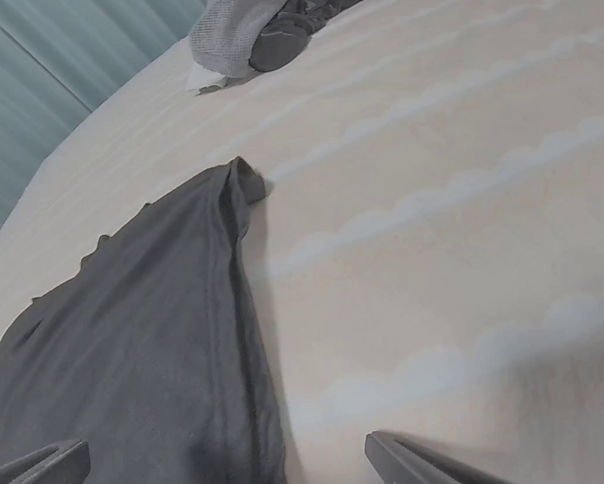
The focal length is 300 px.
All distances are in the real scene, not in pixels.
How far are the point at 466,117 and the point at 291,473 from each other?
0.20m

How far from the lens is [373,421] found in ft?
0.32

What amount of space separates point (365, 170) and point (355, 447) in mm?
138

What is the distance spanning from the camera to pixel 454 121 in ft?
0.56

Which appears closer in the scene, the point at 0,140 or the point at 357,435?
the point at 357,435

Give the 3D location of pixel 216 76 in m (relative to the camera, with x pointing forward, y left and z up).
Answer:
(0.341, 0.093, 0.202)

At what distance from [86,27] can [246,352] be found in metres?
1.69

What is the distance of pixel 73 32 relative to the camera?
1.03 m

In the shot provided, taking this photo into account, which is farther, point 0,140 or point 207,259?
point 0,140

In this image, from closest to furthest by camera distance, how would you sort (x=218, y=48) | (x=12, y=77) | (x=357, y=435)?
(x=357, y=435) < (x=218, y=48) < (x=12, y=77)

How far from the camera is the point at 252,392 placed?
111 millimetres

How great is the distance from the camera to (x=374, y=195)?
0.530 ft

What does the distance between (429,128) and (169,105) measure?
0.42m

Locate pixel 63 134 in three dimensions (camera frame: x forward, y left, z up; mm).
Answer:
(1328, 1267, 657)

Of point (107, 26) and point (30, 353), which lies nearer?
point (30, 353)

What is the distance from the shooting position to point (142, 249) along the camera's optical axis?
0.18m

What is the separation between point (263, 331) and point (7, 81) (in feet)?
6.28

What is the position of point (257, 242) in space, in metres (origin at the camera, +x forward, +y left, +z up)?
(0.174, 0.025, 0.000)

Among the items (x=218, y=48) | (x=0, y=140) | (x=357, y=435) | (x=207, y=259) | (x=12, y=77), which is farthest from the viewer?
(x=0, y=140)

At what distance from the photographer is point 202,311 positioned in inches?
5.47

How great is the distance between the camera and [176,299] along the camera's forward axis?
146 millimetres

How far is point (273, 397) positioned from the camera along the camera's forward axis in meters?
0.11

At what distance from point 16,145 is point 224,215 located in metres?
1.97
